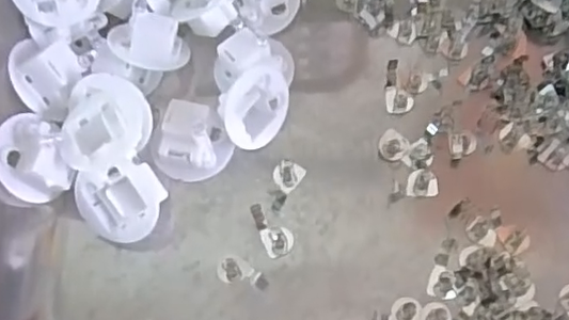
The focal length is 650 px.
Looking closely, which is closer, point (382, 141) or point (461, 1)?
point (382, 141)

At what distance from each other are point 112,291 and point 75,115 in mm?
67

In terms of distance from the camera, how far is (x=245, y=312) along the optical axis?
0.23 meters

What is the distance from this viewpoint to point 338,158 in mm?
259

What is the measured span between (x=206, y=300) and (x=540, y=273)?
0.12 meters

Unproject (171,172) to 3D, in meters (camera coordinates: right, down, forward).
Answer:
(-0.044, 0.005, 0.257)

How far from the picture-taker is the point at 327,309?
0.23m

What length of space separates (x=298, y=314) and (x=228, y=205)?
51mm

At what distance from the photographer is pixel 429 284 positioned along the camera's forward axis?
0.23 m

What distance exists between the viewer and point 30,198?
24.7 centimetres

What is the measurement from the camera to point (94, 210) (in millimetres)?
245

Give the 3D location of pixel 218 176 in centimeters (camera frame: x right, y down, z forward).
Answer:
(-2.6, 0.7, 25.9)

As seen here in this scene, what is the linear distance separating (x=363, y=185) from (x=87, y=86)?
11.1 cm

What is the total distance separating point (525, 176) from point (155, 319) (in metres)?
0.15

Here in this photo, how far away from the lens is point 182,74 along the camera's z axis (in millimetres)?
289

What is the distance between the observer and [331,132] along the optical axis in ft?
0.87

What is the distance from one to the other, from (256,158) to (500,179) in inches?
3.87

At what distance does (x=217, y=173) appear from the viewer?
0.850ft

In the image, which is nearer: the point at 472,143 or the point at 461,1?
the point at 472,143

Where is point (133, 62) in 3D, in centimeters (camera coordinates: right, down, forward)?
(-5.9, -3.8, 26.6)
